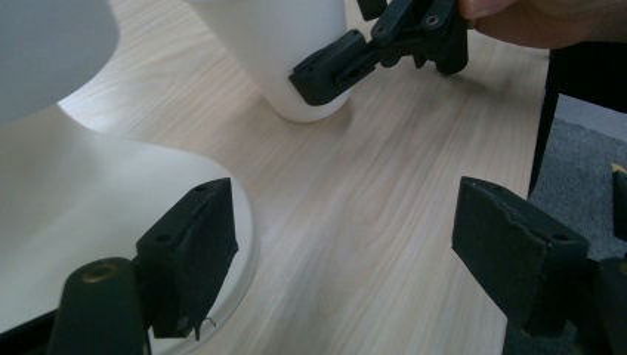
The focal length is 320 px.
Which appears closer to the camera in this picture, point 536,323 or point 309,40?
point 536,323

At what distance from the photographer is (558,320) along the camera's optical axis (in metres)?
0.067

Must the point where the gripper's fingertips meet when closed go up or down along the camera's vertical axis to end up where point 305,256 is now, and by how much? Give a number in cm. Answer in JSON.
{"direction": "down", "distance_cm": 3.0}

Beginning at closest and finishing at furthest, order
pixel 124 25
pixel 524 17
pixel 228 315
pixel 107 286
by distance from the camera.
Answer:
pixel 107 286, pixel 228 315, pixel 524 17, pixel 124 25

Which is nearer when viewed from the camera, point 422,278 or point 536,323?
point 536,323

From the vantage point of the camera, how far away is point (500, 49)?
0.942 ft

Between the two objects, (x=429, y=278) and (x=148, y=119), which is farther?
(x=148, y=119)

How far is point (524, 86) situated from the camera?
255 mm

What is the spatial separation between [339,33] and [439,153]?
0.097m

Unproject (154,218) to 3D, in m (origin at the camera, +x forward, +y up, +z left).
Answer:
(0.150, -0.019, 0.075)

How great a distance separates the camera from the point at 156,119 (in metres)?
0.199

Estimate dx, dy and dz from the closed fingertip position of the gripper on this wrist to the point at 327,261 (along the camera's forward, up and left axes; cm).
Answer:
(4.0, -3.2, 0.3)

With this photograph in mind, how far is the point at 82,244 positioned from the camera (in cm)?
14.0

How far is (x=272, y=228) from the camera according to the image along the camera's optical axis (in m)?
0.161

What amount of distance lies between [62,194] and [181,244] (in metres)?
0.134

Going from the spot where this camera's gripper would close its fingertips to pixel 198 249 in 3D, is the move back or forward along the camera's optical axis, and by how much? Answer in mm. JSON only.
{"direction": "back", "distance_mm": 45}

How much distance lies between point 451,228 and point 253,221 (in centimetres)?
10.3

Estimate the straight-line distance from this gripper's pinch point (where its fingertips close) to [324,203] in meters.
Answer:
0.059

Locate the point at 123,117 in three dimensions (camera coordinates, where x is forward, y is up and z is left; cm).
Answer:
(19.7, 3.7, 11.7)

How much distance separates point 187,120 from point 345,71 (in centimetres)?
10.6

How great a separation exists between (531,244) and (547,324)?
0.017 metres

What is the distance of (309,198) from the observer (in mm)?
173

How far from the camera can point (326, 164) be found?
188mm

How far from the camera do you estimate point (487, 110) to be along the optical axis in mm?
233

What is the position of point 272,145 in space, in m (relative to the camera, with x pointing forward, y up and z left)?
(0.194, 0.019, 0.025)

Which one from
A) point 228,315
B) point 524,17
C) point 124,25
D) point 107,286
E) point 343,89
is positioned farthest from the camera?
point 124,25

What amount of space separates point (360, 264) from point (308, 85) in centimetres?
9.0
